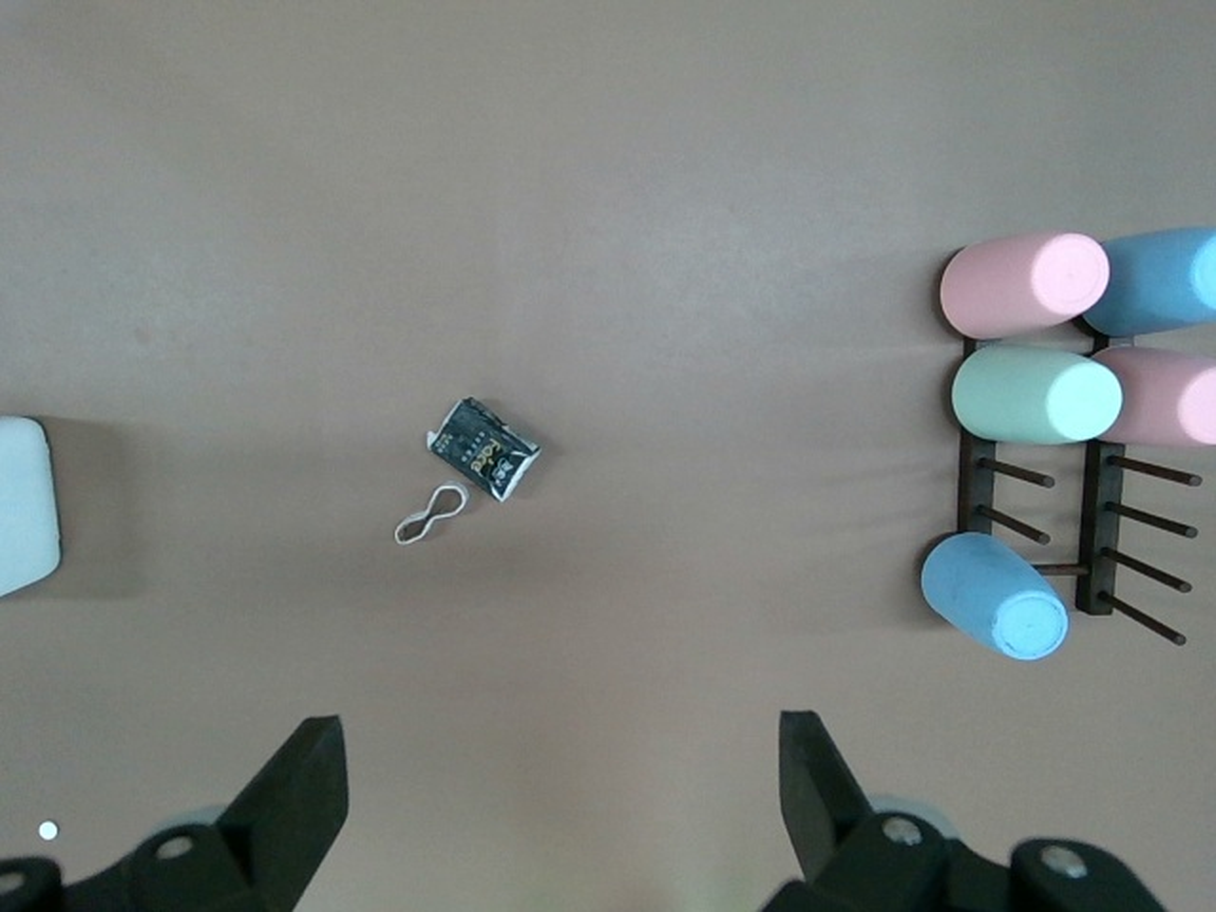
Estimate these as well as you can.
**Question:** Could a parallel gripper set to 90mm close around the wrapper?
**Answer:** yes

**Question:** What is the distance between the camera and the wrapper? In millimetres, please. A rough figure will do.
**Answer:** 582

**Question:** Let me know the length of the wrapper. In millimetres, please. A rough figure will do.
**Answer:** 77

